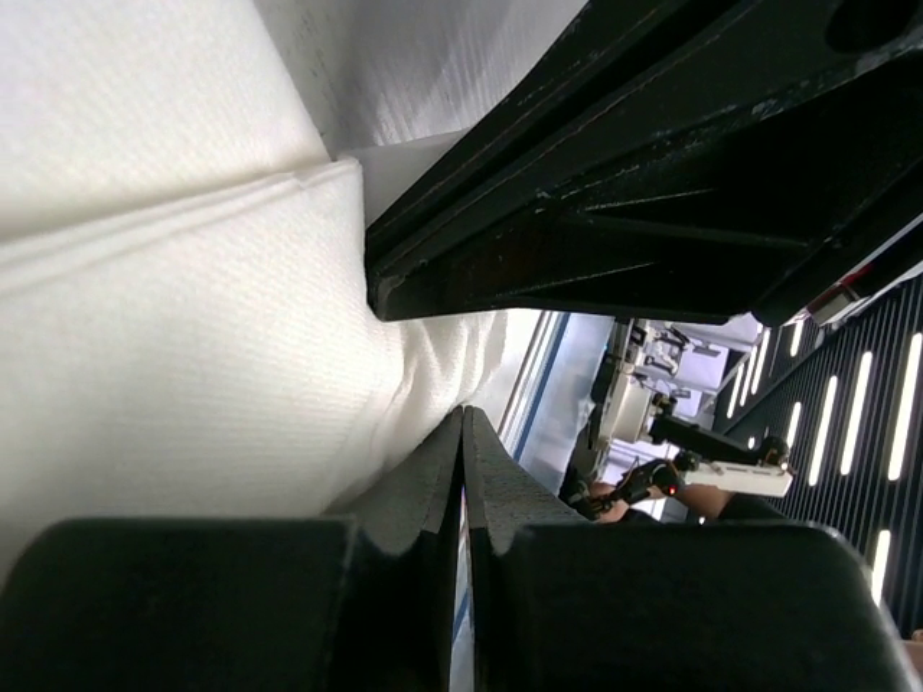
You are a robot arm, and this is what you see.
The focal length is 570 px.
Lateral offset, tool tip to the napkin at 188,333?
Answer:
Left: 3.0cm.
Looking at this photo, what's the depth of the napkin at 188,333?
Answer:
7.3cm.
